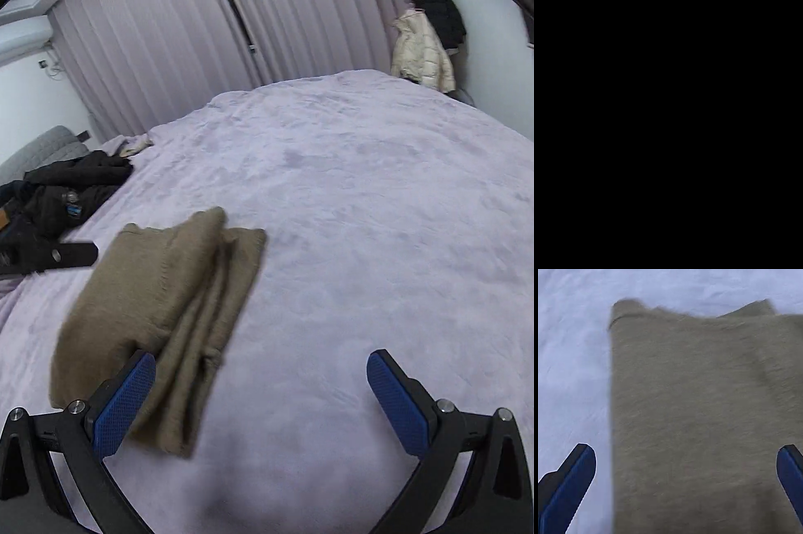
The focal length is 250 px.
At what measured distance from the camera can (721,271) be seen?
0.288 m

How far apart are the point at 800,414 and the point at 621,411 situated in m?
0.144

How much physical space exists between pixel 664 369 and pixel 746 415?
7.7 cm

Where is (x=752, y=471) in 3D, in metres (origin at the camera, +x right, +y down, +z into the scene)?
(0.057, 0.050, 0.168)

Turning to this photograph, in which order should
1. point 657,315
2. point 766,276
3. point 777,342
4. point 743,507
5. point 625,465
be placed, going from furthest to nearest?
point 766,276, point 657,315, point 777,342, point 625,465, point 743,507

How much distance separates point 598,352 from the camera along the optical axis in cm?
26.3

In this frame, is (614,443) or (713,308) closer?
(614,443)

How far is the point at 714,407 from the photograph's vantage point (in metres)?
0.194

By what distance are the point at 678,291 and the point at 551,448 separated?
0.739 ft

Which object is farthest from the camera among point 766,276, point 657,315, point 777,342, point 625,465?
point 766,276

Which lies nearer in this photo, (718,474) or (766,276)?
(718,474)

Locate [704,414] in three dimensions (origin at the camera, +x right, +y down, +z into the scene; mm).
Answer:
(26, 10, 191)

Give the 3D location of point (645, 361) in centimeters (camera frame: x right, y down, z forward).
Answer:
(-2.2, -3.4, 21.7)

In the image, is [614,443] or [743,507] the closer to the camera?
[743,507]

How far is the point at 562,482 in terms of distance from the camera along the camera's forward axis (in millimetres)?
83

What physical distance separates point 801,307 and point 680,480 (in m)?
0.233

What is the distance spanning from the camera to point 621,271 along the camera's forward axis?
0.304m

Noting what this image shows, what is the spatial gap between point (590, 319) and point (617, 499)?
0.679ft

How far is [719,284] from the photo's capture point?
281 mm

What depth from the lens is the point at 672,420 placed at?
191mm

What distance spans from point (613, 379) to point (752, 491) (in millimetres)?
143

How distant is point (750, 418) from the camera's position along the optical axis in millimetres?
189

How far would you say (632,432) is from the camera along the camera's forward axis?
190 mm
